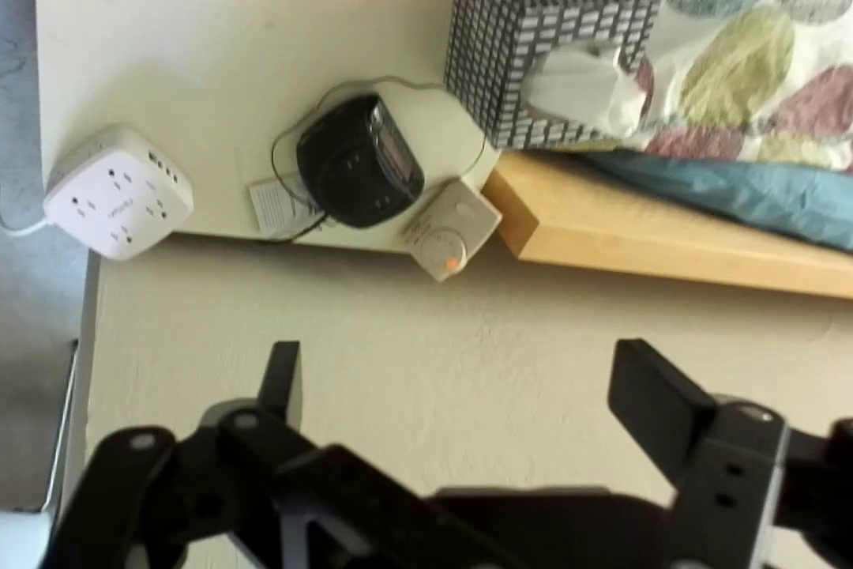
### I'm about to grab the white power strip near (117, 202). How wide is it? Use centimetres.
11.2 cm

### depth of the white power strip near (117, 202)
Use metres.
0.542 m

